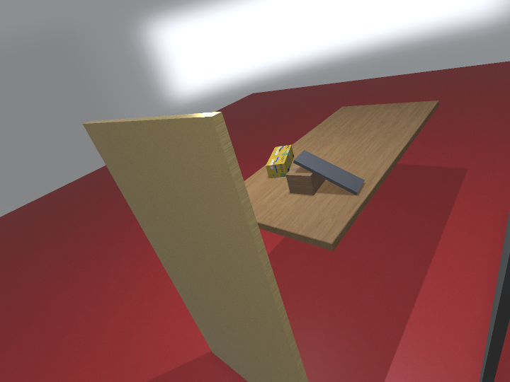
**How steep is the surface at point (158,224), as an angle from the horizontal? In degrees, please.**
90°.

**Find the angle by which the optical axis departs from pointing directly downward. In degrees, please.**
62°.

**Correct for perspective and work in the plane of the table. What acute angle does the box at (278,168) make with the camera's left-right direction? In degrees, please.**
74°.

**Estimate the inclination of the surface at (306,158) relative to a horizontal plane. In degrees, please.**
29°.

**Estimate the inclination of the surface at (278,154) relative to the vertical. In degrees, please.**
90°.

